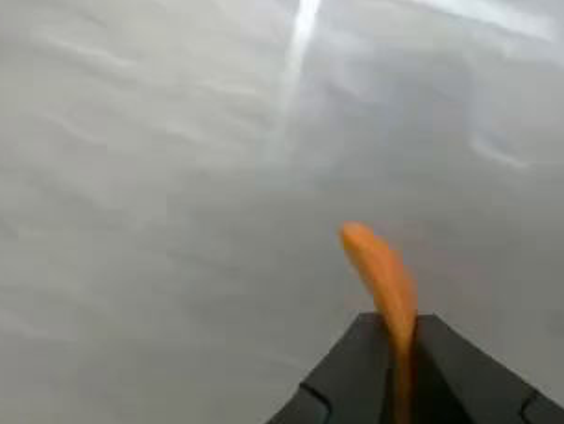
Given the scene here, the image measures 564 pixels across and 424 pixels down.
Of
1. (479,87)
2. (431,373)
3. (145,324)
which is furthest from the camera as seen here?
(145,324)

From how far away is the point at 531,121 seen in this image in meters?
0.12

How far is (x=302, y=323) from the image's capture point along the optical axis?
0.456 feet

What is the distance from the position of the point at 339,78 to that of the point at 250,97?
2.0 cm

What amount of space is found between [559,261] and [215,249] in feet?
0.25

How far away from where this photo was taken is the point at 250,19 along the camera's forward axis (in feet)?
0.43

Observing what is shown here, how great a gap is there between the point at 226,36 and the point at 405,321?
0.07 meters

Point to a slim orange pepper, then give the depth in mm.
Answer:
[381, 284], 108 mm

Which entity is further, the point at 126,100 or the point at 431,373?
the point at 126,100

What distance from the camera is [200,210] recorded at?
0.456 feet

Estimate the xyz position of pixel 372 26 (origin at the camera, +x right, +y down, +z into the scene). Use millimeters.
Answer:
(19, -39, 126)

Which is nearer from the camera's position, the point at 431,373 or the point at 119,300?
the point at 431,373

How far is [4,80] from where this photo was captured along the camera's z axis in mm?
142

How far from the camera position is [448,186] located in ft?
0.42

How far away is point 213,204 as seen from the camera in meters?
0.14

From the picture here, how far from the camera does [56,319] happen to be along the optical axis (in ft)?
0.49

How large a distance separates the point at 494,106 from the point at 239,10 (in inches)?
2.28

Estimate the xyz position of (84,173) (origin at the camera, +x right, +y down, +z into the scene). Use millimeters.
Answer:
(-44, -9, 142)
